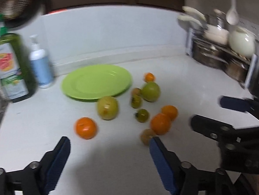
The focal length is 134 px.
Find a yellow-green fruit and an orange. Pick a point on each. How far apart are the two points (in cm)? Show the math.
Yellow-green fruit: at (108, 107), depth ≈ 26.3 cm
Orange: at (86, 128), depth ≈ 23.5 cm
Difference in the image plane ≈ 5.3 cm
Depth difference = 26.3 − 23.5 = 2.8 cm
Straight-line distance = √(difference in the image plane² + depth difference²) = √(5.3² + 2.8²) = 6.0 cm
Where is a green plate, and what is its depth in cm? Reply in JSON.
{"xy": [96, 81], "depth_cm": 42.2}
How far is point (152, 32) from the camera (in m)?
0.535
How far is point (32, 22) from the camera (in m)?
0.349
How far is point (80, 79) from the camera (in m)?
0.439
